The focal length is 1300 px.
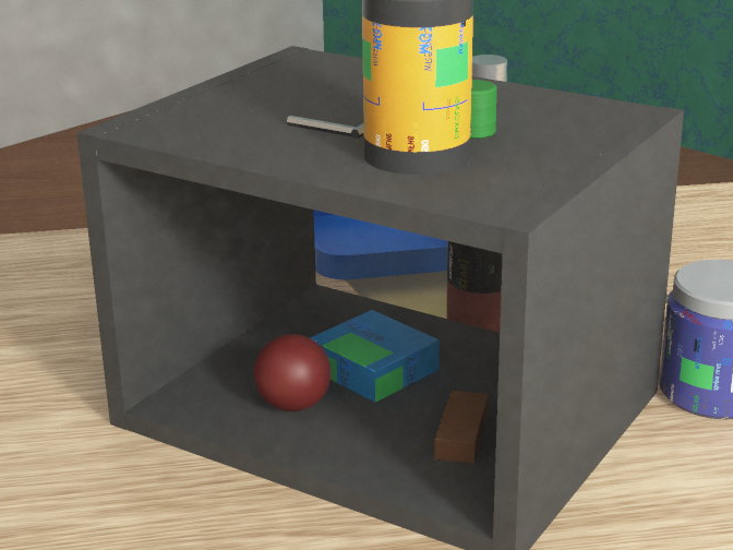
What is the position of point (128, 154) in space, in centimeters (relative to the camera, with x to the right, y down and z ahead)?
(-15.8, -8.0, 86.5)

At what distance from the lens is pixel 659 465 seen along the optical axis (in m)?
0.92

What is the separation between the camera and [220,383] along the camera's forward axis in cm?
100.3

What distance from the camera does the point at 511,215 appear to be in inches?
29.31

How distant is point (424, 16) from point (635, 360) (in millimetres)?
324

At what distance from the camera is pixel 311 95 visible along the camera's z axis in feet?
3.13

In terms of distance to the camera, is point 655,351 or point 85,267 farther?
point 85,267

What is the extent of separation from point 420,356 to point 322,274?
238mm

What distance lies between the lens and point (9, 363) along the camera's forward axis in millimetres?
1069

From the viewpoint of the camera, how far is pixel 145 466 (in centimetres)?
93.0

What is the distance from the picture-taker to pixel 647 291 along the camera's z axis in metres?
0.93

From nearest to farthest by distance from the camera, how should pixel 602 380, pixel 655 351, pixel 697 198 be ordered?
pixel 602 380
pixel 655 351
pixel 697 198

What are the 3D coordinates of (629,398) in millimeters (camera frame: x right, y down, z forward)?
(194, 91, 953)

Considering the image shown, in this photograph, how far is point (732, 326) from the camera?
93.5 cm

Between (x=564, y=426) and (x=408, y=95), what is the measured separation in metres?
0.24

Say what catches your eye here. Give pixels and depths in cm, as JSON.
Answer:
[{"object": "block", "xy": [461, 427], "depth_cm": 90.8}, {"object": "jar", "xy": [721, 338], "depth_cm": 93.9}, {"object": "ball", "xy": [292, 372], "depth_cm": 93.1}, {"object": "box", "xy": [377, 355], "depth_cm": 98.3}]

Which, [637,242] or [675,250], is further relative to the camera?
[675,250]

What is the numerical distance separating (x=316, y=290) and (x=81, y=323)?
20.5cm
